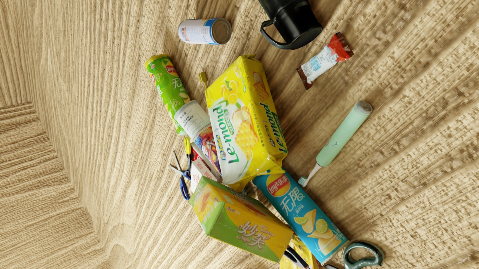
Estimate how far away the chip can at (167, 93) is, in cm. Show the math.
Opposite edges: (149, 58), (186, 135)
Real span across the line of sight: about 22.8 cm
Span in the image = sqrt((186 - 149)^2 + (135 - 58)^2) = 85 px
Focal length: about 340 px
Distance = focal length * real span / span in the image = 340 * 22.8 / 85 = 91.2 cm
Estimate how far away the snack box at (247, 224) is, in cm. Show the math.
Opposite edges: (189, 198), (289, 243)
Real span across the line of sight: about 22.4 cm
Span in the image = sqrt((289 - 189)^2 + (243 - 198)^2) = 110 px
Distance = focal length * real span / span in the image = 340 * 22.4 / 110 = 69.2 cm
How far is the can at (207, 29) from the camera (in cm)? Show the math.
Opposite edges: (177, 31), (231, 31)
Real span across the line of sight: about 11.8 cm
Span in the image = 231 - 177 = 54 px
Distance = focal length * real span / span in the image = 340 * 11.8 / 54 = 74.3 cm
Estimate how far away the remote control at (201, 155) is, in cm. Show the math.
Opposite edges: (190, 143), (221, 181)
Real span across the line of sight: about 13.6 cm
Span in the image = sqrt((221 - 190)^2 + (181 - 143)^2) = 49 px
Distance = focal length * real span / span in the image = 340 * 13.6 / 49 = 94.4 cm
